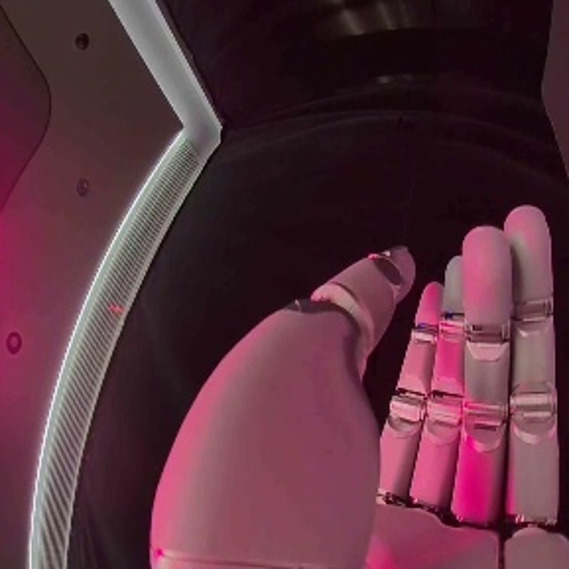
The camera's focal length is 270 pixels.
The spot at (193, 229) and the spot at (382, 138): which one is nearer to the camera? From the camera's viewpoint, the closer of the spot at (193, 229) and the spot at (382, 138) is the spot at (382, 138).
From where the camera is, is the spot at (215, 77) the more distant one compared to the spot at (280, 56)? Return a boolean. true
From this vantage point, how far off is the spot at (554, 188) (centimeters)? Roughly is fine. The z-distance from the camera to the spot at (554, 188) is 31 cm.
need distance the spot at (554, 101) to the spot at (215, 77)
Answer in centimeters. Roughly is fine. The distance of the spot at (554, 101) from the spot at (215, 77) is about 156 cm.
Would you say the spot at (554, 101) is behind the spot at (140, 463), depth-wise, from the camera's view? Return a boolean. false
